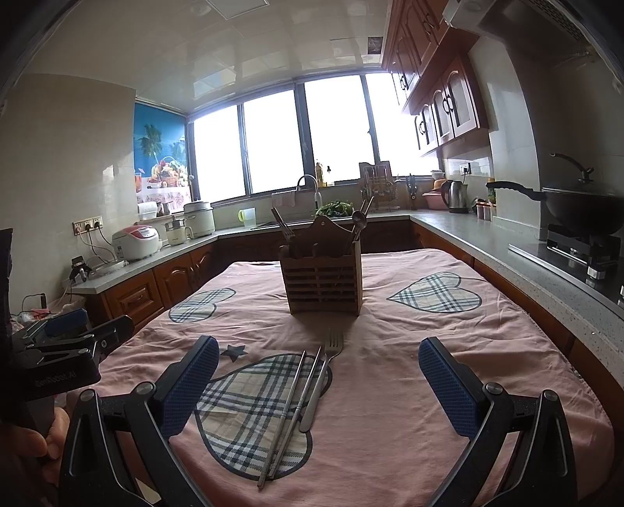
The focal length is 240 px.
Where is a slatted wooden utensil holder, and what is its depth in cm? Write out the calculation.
Position in the image: (319, 282)
Edges: (284, 283), (361, 277)
Size in pixels = sqrt((361 - 284)^2 + (283 - 277)^2) = 77 px
True size: about 15.0 cm
Depth = focal length * true size / size in pixels = 240 * 15.0 / 77 = 46.8 cm
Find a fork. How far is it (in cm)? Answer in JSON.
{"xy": [332, 347], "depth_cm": 35.2}
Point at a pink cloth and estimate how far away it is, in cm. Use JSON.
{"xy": [386, 444], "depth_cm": 17.8}
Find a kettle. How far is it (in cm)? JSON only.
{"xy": [453, 189], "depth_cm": 140.7}
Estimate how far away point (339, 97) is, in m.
1.980
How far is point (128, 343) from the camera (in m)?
0.386
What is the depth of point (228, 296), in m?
0.609
